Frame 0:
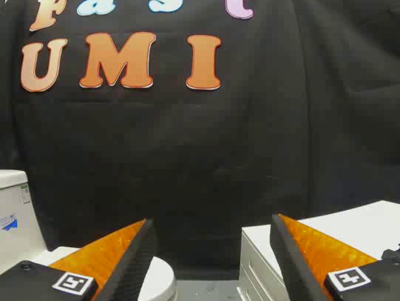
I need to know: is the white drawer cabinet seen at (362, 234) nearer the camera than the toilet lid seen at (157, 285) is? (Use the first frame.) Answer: yep
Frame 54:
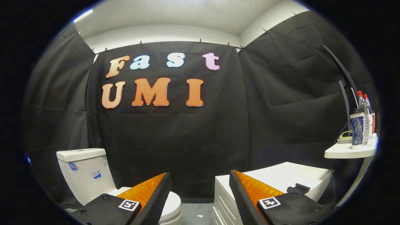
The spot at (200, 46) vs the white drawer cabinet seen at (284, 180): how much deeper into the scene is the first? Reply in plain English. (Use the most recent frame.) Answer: Something like 1.011 meters.
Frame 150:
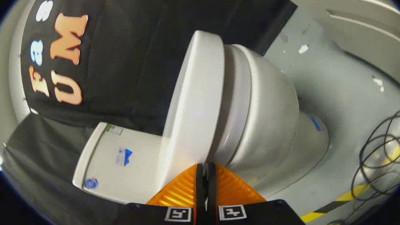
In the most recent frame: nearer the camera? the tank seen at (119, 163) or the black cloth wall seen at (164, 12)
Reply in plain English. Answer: The tank is closest.
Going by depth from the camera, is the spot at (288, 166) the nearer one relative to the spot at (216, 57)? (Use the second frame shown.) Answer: yep
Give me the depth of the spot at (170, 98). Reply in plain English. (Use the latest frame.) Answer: Around 1.137 meters.
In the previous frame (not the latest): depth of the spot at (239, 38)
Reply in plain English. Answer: It's 2.124 meters away.
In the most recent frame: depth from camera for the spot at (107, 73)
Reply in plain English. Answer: That's 0.907 meters.
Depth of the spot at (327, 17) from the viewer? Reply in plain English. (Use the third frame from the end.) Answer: 0.993 meters from the camera.
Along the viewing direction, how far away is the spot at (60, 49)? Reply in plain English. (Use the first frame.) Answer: Roughly 1.090 meters from the viewpoint.
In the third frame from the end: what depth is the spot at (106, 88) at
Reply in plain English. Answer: The spot at (106, 88) sits about 1.136 meters away.
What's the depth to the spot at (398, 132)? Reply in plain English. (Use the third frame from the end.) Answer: Its depth is about 0.768 meters.
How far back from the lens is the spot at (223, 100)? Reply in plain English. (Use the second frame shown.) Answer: Looks like 1.277 meters.
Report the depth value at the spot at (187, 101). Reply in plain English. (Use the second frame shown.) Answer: Its depth is about 1.226 meters.
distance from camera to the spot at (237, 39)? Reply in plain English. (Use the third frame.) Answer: The camera is 0.819 meters from the spot at (237, 39).
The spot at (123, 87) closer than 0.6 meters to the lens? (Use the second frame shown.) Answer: nope
